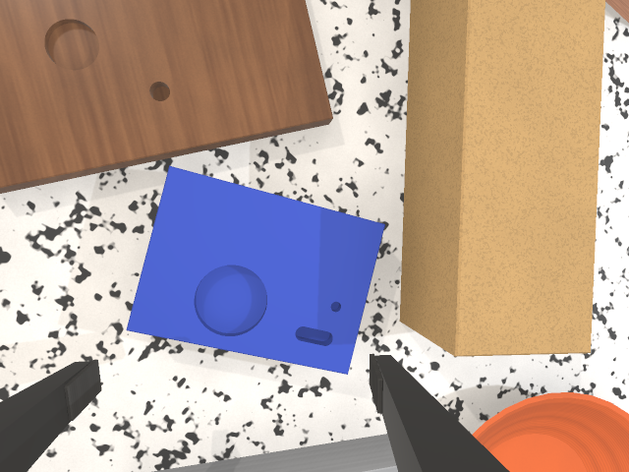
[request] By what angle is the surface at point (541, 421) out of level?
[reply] About 31 deg
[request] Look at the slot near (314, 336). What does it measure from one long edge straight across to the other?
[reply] About 0.7 centimetres
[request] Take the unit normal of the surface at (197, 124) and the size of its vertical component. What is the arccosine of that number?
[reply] About 0 deg
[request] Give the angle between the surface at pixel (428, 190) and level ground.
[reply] About 90 deg
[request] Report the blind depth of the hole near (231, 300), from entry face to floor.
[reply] About 0.5 centimetres
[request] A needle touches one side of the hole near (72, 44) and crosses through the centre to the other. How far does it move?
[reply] About 2.3 centimetres
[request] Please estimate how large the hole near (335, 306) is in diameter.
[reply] About 0.5 centimetres
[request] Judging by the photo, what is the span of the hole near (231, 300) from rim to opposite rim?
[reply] About 3.3 centimetres
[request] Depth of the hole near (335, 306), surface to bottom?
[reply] About 0.5 centimetres
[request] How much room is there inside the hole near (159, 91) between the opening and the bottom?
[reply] About 0.6 centimetres
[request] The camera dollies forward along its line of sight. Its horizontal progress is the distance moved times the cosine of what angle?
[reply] About 81 deg
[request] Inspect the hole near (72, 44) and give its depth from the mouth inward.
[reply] About 0.3 centimetres
